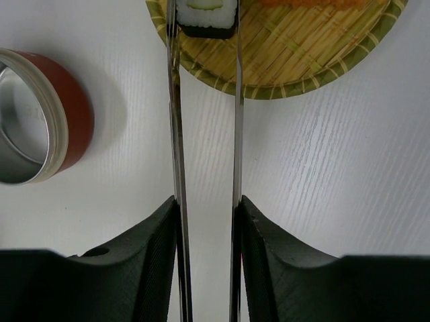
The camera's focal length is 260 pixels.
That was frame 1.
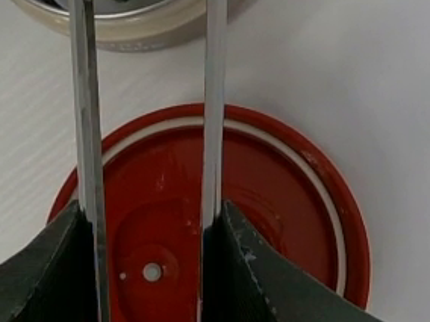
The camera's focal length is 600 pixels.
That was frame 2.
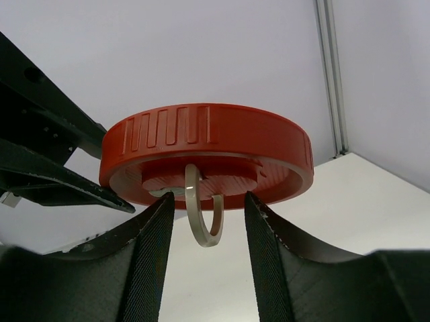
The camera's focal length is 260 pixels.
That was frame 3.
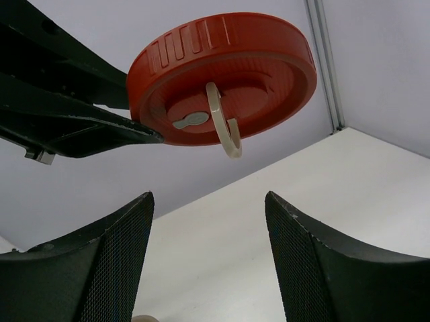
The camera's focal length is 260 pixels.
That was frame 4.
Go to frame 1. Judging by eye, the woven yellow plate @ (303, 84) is 18 centimeters from the camera.
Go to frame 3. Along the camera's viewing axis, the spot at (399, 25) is 47 centimeters out.
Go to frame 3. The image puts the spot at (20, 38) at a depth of 56 centimeters.
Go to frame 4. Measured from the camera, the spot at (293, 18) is 66 centimeters away.
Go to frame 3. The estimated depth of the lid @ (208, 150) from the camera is 10 centimeters.
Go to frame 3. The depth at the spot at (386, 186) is 57 centimeters.
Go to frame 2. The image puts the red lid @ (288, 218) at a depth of 22 centimeters.
